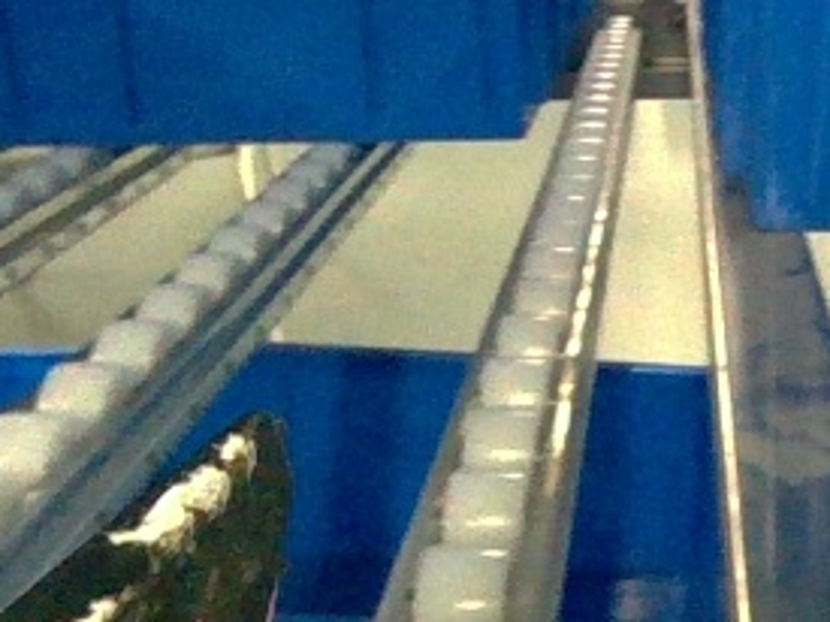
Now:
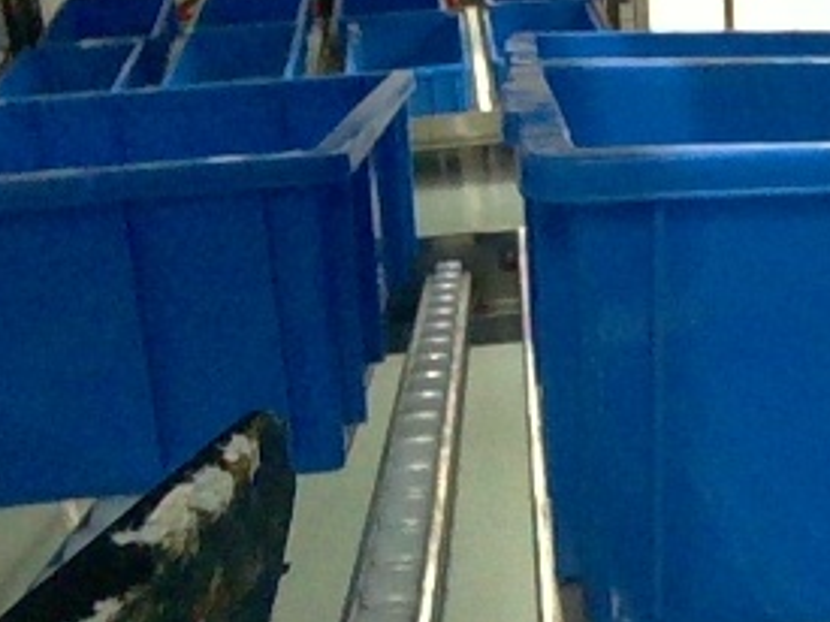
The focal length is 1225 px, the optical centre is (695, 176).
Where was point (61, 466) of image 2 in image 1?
[287, 114]
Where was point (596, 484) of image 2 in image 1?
[767, 77]
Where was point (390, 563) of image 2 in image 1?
[567, 204]
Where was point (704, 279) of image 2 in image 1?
out of view
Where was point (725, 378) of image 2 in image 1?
out of view
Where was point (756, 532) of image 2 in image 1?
out of view
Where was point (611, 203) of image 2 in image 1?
out of view
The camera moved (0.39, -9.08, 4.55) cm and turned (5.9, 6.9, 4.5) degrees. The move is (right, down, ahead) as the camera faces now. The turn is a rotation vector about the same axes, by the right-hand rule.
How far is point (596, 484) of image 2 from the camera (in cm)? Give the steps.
Match in image 1: (767, 77)
Lens distortion: small
Without the rotation = (767, 77) rotated by (-5.9, -6.9, -4.5) degrees = (616, 204)
Shift in y = 204 - 484 = -280 px
Pixels from centre = 204 - 176 = 28 px
Depth = (focal length * move down - pixels from centre * move ahead) / shift = (1225 * (-9.08) - 28 * 4.55) / (-280) = (-11123 - 127.4) / (-280) = -11250.4 / (-280) = 40.2 cm
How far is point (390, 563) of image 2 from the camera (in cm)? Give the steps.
Match in image 1: (567, 204)
Lens distortion: small
Without the rotation = (567, 204) rotated by (-5.9, -6.9, -4.5) degrees = (421, 349)
Shift in y = 349 - 563 = -214 px
Pixels from centre = 349 - 176 = 173 px
Depth = (focal length * move down - pixels from centre * move ahead) / shift = (1225 * (-9.08) - 173 * 4.55) / (-214) = (-11123 - 787.15) / (-214) = -11910.15 / (-214) = 55.7 cm
